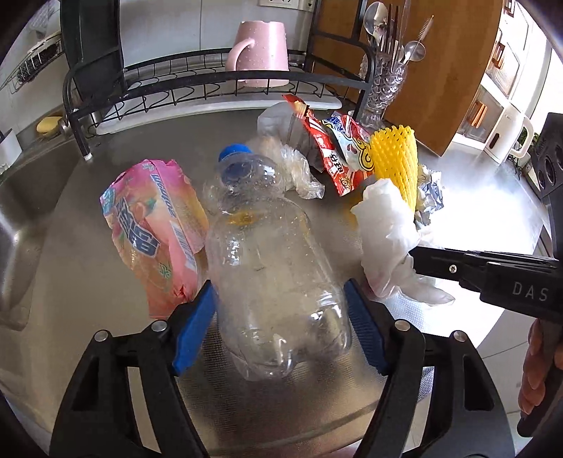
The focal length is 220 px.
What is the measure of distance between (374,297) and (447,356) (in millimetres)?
89

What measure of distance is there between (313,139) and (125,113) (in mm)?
232

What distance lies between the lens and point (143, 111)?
201mm

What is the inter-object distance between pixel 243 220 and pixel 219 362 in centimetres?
8.5

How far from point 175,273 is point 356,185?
164 mm

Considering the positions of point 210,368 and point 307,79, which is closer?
point 210,368

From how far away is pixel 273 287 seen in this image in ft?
0.304

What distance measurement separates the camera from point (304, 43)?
1.159 ft

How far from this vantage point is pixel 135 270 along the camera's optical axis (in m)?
0.114

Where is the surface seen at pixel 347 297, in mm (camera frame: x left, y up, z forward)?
(-32, -35, 100)

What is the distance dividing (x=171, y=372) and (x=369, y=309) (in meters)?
0.081

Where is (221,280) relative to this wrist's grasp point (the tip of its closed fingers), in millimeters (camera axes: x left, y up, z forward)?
(29, 9, -30)

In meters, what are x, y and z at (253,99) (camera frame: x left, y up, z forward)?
(0.037, 0.164, 0.242)

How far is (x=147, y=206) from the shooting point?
12.1cm

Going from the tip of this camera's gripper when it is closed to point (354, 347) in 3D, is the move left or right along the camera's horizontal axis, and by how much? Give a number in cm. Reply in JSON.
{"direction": "right", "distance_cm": 4.7}

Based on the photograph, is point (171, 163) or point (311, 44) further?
point (311, 44)

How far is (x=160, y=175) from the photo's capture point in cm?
15.4

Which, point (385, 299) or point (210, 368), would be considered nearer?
point (210, 368)

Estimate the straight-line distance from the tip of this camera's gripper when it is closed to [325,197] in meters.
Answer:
0.095

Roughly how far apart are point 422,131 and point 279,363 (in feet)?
1.341

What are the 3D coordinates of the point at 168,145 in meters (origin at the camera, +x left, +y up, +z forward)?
(0.132, 0.095, 0.215)

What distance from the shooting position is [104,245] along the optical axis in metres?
0.135

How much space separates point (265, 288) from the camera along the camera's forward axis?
93mm

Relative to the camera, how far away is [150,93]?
0.550 ft

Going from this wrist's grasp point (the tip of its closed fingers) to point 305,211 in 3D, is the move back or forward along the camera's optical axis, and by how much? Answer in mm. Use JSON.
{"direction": "forward", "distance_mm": 48}

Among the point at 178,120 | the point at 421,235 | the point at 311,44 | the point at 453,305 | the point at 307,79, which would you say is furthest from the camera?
the point at 311,44

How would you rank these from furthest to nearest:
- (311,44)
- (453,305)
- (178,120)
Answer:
(311,44) → (178,120) → (453,305)
